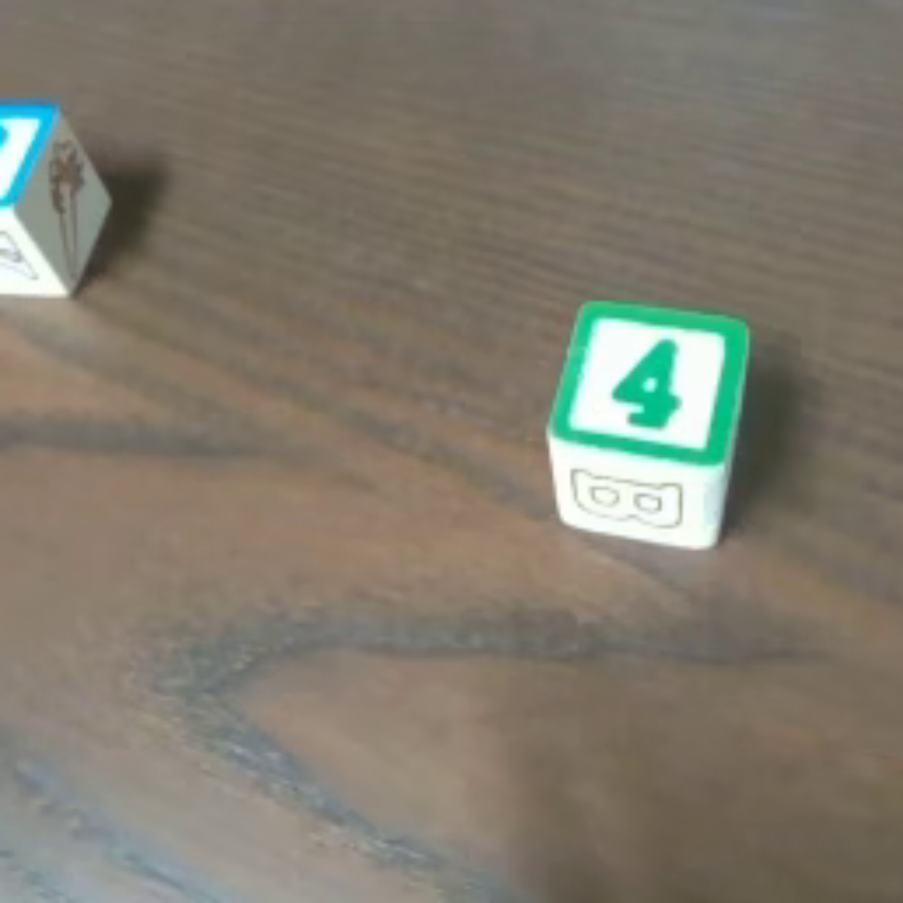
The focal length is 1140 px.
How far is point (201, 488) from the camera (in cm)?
22.8
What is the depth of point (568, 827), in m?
0.18
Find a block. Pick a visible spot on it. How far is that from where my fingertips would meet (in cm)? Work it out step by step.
Where the fingertips would meet: at (452, 895), depth ≈ 9.5 cm
Block: at (649, 400), depth ≈ 18.8 cm
Ahead = object depth - fingertip depth = 18.8 - 9.5 = 9.3 cm
Right of the fingertips ≈ 3.2 cm
Down from the fingertips ≈ -4.8 cm
Total distance = √(ahead² + right² + down²) = √(9.3² + 3.2² + (-4.8)²) = 10.9 cm
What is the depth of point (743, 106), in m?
0.26
